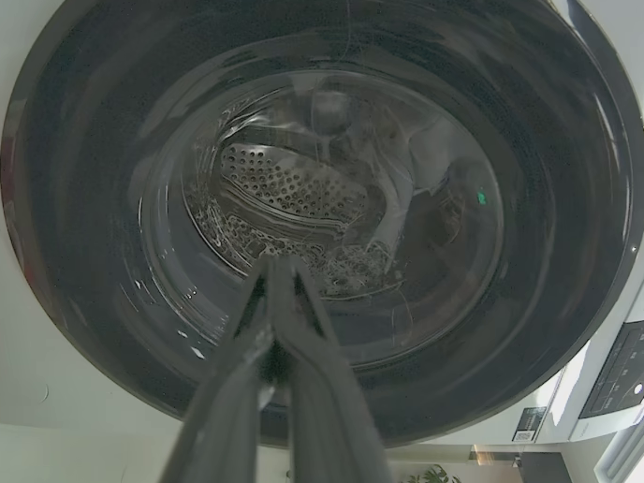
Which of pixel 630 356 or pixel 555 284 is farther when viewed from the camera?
pixel 630 356

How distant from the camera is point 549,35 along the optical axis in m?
0.276

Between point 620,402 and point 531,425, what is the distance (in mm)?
108

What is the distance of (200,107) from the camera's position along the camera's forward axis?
317 mm

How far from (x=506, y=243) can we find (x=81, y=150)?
1.047 ft

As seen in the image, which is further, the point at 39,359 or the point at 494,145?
the point at 39,359

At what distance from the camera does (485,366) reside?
41.9 cm

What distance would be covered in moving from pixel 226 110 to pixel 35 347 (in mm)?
337

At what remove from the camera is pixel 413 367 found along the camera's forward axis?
0.448 m

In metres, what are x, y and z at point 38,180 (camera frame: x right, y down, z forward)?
(-0.203, -0.045, 0.308)

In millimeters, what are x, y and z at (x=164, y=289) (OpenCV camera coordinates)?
(-145, 44, 408)

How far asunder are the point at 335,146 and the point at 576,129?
15.9 centimetres

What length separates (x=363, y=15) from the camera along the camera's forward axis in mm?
274

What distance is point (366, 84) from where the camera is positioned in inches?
12.48

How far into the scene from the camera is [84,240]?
13.64 inches

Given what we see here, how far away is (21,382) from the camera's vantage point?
482 mm

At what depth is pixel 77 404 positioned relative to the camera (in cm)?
50.1

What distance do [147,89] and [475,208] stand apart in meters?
0.253

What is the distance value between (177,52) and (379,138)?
154 mm

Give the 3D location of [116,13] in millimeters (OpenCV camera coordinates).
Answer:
(-122, -137, 261)
